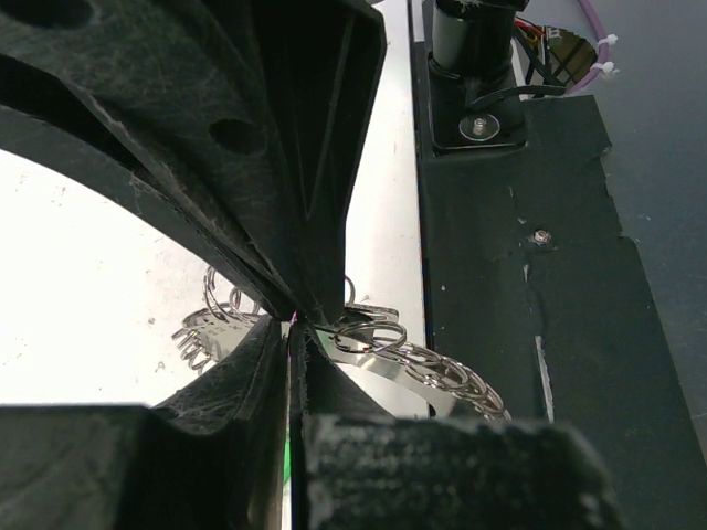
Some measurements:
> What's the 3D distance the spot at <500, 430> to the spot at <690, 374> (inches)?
The distance is about 12.3 in.
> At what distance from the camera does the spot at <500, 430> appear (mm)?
The camera is 34 mm from the spot at <500, 430>.
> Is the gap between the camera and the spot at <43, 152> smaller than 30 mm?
No
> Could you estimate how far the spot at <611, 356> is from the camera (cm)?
29.5 cm.
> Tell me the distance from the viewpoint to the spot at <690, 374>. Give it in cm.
28.6 cm, roughly.
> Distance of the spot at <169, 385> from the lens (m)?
Somewhere near 0.310 m.
